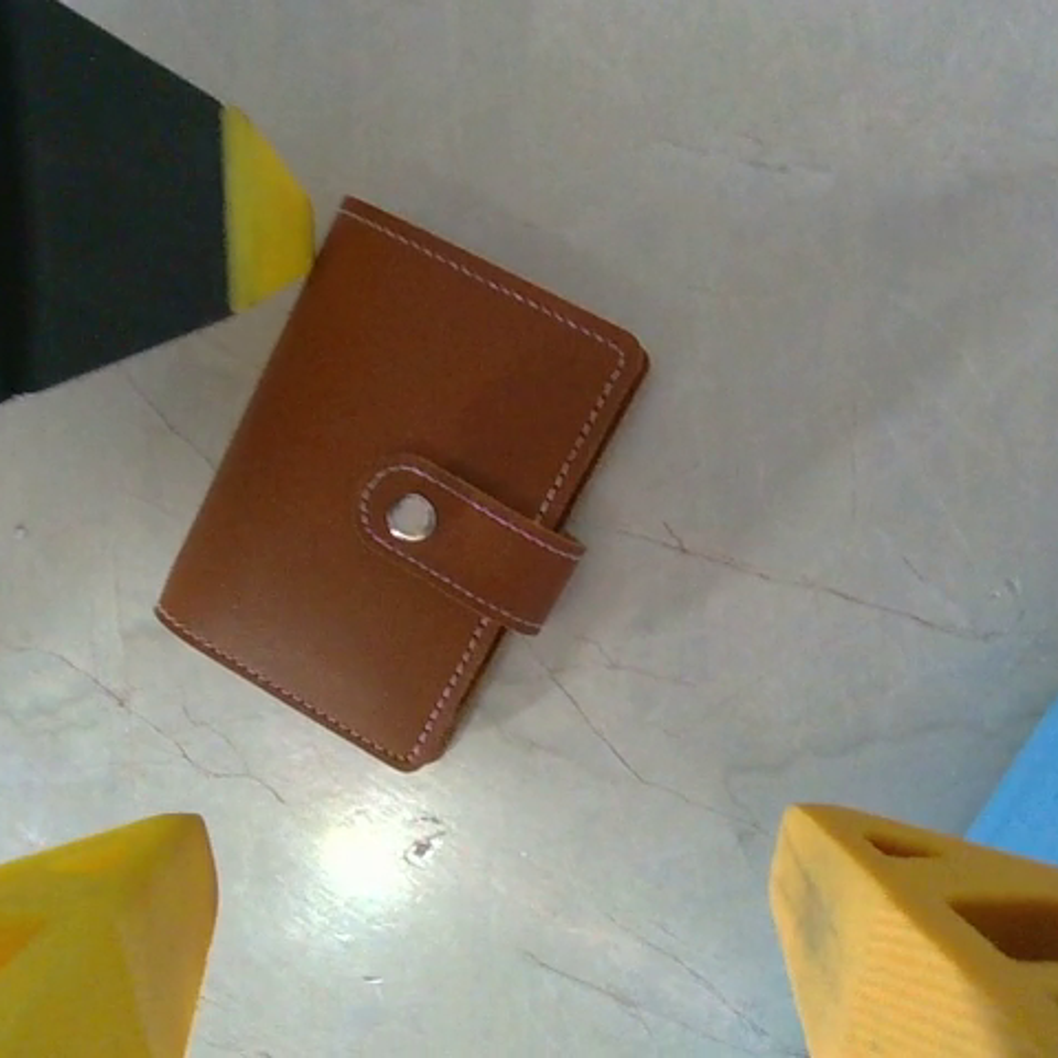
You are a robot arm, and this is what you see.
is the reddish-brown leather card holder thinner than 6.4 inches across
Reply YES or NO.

YES

